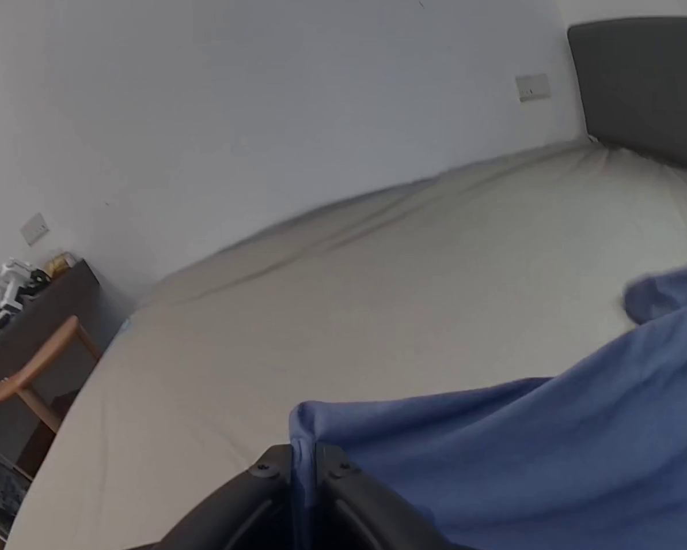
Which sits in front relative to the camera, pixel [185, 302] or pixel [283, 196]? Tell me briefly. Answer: Pixel [185, 302] is closest.
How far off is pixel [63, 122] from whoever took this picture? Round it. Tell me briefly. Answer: 86 cm.
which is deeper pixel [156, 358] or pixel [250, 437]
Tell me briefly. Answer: Pixel [156, 358] is the farther one.
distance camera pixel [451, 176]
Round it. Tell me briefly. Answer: About 111 cm.
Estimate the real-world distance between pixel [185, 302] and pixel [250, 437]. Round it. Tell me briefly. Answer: Close to 63 cm.
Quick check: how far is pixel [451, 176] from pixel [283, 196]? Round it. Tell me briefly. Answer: That's roughly 61 cm.
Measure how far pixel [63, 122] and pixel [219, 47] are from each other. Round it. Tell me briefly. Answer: Just about 68 cm.
